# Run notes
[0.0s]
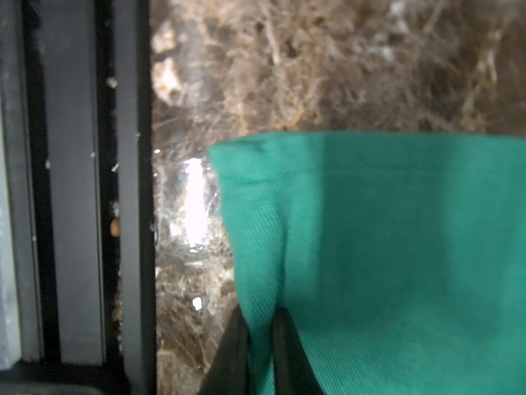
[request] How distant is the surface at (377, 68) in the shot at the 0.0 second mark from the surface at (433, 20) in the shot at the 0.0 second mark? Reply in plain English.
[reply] Around 1.0 inches, point to point.
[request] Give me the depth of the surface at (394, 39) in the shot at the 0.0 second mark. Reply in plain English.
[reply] Looks like 3.2 inches.
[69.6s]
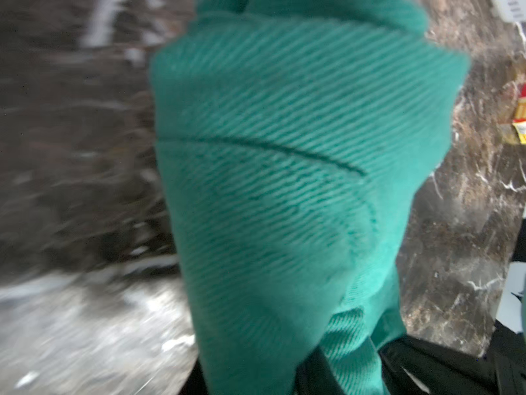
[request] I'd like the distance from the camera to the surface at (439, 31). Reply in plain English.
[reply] It's 7.9 inches away.
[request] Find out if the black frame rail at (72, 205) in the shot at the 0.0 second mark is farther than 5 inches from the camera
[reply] no
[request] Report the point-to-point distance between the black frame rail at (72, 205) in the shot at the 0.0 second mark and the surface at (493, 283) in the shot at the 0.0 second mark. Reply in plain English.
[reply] Roughly 6.9 inches.
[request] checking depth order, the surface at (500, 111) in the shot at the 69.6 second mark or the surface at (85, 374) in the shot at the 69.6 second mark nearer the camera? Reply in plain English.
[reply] The surface at (85, 374) in the shot at the 69.6 second mark, I think.
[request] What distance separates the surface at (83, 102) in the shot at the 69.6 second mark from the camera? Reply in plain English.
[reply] I'd say 3.5 inches.
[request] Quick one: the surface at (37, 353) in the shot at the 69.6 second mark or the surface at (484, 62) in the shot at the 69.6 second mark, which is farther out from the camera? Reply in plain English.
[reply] The surface at (484, 62) in the shot at the 69.6 second mark sits farther back.
